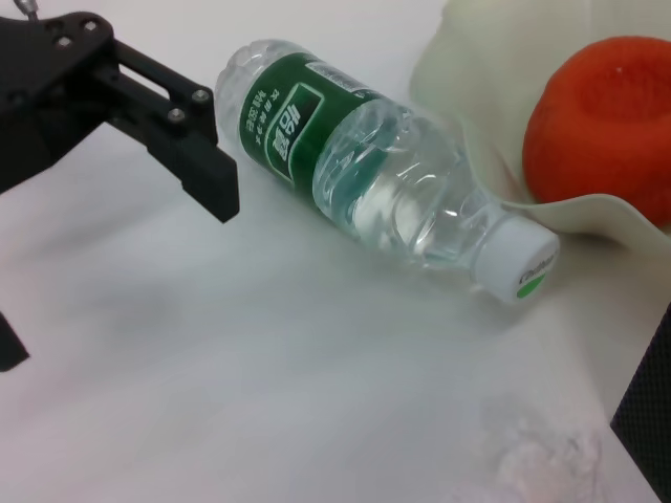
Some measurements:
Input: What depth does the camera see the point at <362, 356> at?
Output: 265 mm
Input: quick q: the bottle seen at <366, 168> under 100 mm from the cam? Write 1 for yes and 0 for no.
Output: 0
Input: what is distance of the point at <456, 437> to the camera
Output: 239 mm
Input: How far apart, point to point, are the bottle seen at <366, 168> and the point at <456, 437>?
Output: 112 mm
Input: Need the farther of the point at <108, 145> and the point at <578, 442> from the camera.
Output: The point at <108, 145>
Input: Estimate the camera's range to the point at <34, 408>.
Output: 265 mm
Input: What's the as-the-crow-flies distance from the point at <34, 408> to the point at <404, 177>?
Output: 179 mm
